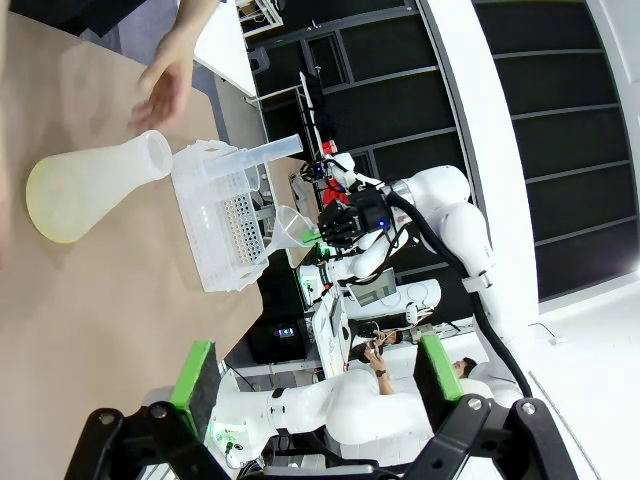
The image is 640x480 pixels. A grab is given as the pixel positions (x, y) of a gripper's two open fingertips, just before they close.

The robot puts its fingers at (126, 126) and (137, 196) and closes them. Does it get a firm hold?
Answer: Yes

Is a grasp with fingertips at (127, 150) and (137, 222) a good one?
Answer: No

